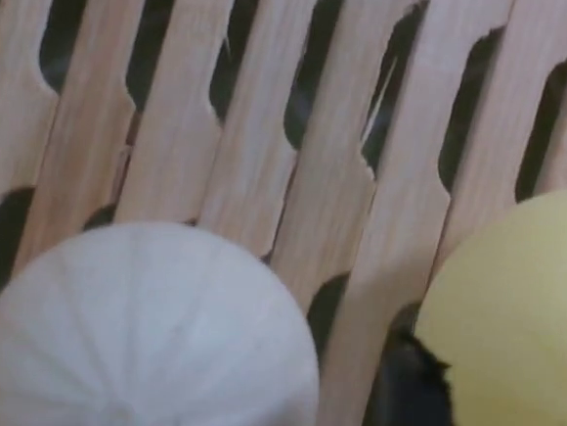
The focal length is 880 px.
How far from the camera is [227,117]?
149 millimetres

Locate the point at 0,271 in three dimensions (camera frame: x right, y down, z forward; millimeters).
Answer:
(-50, 10, 153)

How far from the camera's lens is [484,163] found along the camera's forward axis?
0.153m

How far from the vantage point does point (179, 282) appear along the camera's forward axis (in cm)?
12.5

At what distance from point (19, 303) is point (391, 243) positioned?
64 millimetres

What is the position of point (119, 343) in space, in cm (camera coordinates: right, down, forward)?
(-2.2, 1.7, 11.8)

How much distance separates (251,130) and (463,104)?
0.122ft

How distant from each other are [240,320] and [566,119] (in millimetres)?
69

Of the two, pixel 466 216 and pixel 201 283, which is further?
pixel 466 216

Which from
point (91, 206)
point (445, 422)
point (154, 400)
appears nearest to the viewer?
point (445, 422)

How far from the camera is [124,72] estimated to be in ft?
0.487

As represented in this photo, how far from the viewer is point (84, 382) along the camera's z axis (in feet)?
0.383

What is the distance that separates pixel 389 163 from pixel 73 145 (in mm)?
54

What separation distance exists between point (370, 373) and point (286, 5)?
6.5cm

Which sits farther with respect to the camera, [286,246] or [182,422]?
[286,246]

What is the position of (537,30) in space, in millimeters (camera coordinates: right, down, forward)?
(43, -31, 152)

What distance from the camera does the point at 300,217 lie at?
151mm

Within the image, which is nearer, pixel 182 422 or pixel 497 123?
pixel 182 422

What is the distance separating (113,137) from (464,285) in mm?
63

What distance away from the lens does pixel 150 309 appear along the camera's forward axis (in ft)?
0.398

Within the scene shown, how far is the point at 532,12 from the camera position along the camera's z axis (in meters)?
0.152

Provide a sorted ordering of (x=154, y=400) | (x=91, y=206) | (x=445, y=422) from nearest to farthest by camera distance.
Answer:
1. (x=445, y=422)
2. (x=154, y=400)
3. (x=91, y=206)

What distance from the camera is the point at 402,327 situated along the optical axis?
6.04 inches
